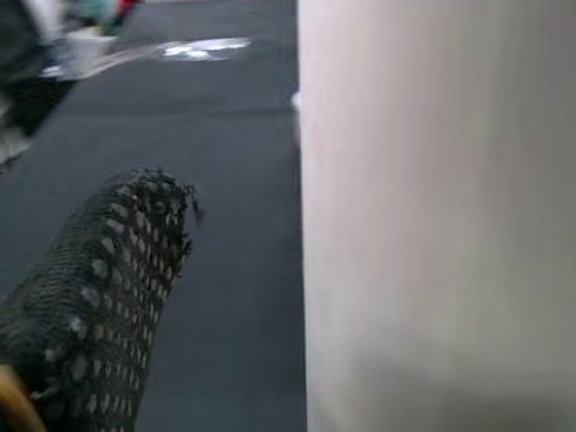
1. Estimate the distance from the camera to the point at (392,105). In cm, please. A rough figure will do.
It's 4 centimetres away.
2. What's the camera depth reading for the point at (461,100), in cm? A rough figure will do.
4 centimetres from the camera.
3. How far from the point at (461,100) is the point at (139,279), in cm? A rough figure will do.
About 5 centimetres apart.
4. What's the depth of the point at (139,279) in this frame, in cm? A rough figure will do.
Roughly 7 centimetres from the viewpoint.
